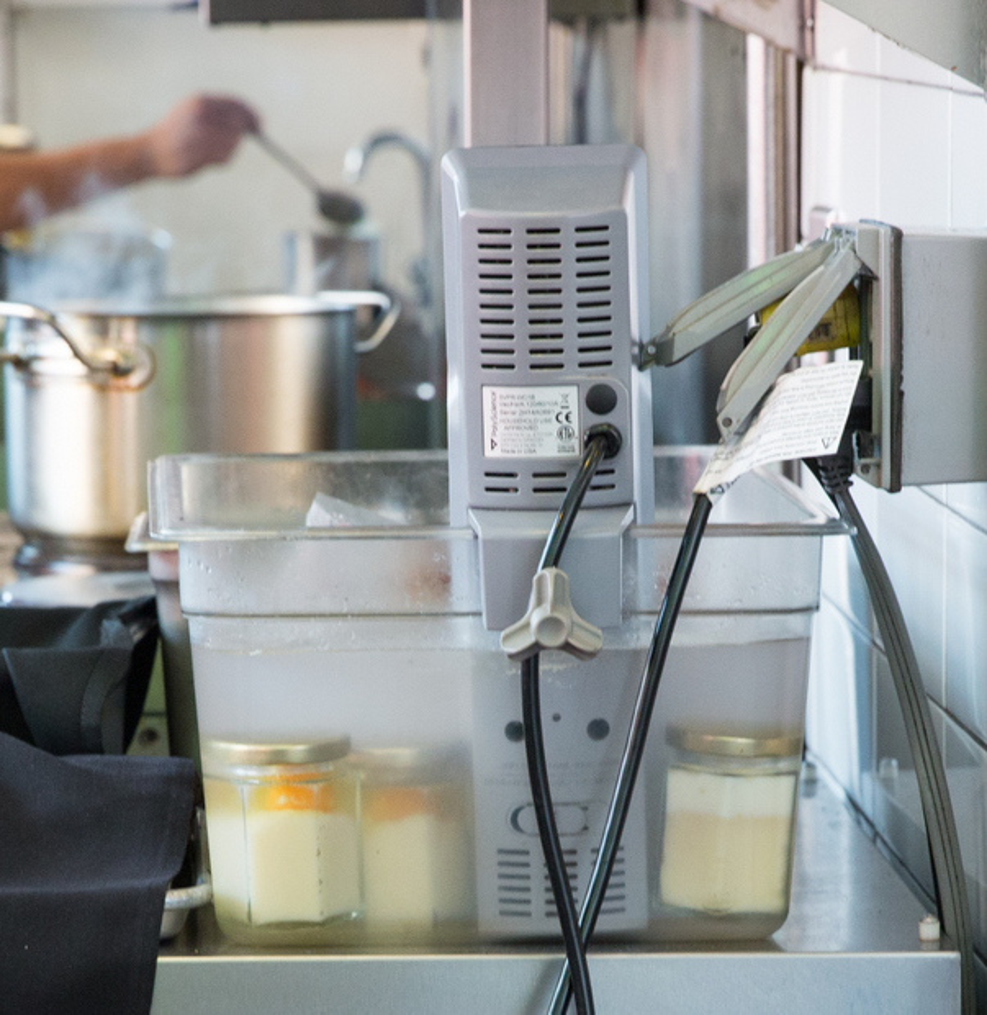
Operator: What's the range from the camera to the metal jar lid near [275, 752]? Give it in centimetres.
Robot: 94.0 centimetres
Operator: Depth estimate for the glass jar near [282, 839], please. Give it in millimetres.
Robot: 945 millimetres
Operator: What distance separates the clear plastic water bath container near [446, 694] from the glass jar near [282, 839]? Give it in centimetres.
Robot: 10.3 centimetres
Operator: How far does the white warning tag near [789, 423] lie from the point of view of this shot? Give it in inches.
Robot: 34.5 inches
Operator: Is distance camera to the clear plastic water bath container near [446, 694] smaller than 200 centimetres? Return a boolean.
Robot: true
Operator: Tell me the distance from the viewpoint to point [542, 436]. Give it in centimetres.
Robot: 91.1 centimetres
